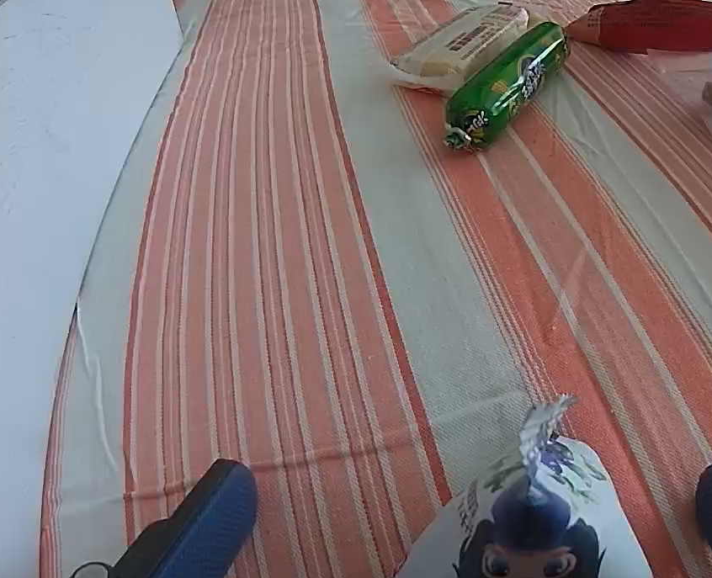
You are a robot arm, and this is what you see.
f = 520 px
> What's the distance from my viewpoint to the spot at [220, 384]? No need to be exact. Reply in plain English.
The spot at [220, 384] appears at a camera distance of 14 centimetres.
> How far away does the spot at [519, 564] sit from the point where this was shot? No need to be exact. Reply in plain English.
The depth of the spot at [519, 564] is 7 centimetres.
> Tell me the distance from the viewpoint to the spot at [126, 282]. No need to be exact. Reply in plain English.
The spot at [126, 282] lies at roughly 17 centimetres from the camera.
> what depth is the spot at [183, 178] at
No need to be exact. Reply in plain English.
Along the camera's viewing axis, the spot at [183, 178] is 20 centimetres out.
